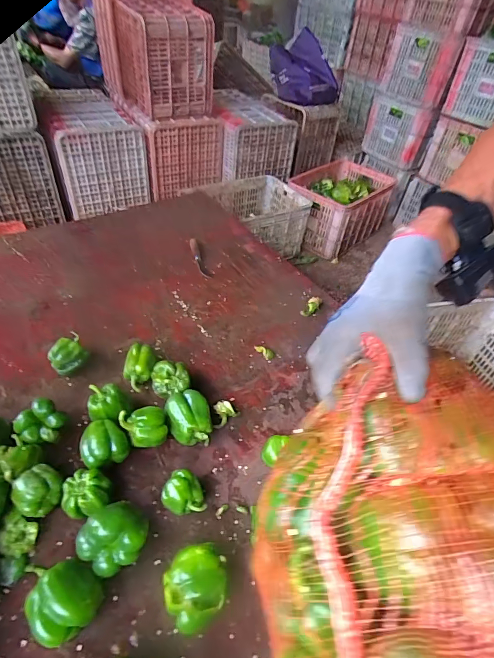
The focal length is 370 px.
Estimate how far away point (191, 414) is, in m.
0.66
